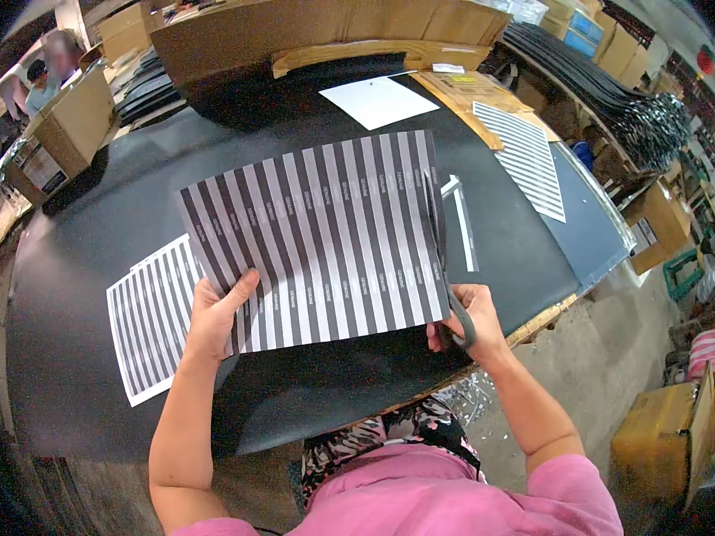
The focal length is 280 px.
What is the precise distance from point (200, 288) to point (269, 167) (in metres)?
0.146

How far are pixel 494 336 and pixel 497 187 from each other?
0.306 m

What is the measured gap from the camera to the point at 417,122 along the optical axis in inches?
20.43

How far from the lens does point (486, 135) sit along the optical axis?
50.5 cm

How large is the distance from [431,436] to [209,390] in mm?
409

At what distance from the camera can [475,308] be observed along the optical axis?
0.272 m

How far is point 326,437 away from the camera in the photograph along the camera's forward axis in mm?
444

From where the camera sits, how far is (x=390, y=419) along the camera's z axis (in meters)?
0.502

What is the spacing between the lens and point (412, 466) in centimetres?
34.3

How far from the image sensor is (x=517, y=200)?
43.2 centimetres

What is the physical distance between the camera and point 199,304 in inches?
9.87

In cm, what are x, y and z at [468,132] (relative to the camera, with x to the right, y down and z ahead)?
(24.2, -29.5, 50.9)

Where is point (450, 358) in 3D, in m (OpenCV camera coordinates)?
(0.114, 0.112, 0.313)

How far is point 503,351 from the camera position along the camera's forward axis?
0.863 ft

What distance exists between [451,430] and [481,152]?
57.0 cm

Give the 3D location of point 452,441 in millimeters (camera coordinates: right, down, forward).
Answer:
(184, 339, 432)

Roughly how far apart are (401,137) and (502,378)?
28.7 cm
